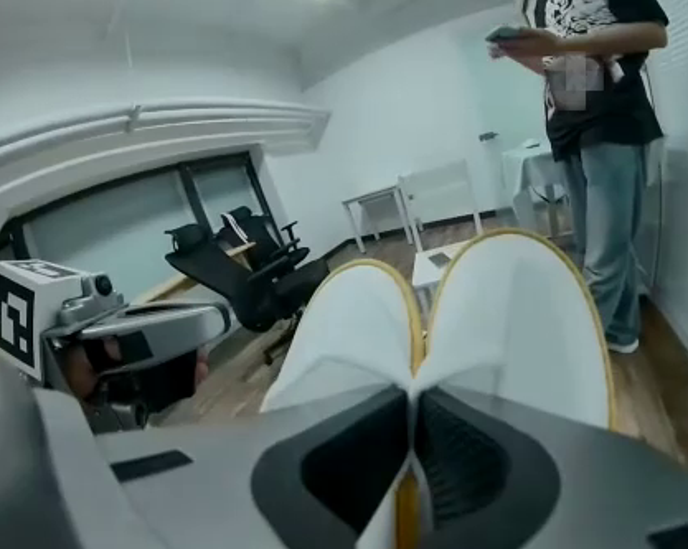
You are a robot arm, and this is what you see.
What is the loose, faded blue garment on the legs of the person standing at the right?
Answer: It is a pair of jeans.
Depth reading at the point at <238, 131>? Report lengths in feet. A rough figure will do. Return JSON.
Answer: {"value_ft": 9}
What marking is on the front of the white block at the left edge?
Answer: A black-and-white square-patterned marker
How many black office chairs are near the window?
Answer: Two
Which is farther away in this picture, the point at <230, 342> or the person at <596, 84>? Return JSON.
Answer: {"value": "point at <230, 342>"}
